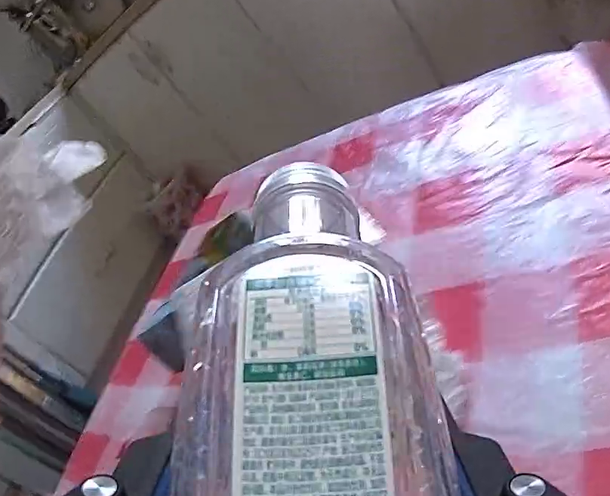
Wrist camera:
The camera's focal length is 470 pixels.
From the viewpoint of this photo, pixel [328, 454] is 0.080 meters away.
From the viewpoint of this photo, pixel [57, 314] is 1.298 meters away.
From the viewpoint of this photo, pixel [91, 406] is 0.898 meters away.
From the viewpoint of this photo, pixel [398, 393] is 0.090 meters away.
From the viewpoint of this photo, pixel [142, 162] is 1.714 meters away.
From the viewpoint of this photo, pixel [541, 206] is 0.276 meters away.
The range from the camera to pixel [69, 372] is 1.277 meters.
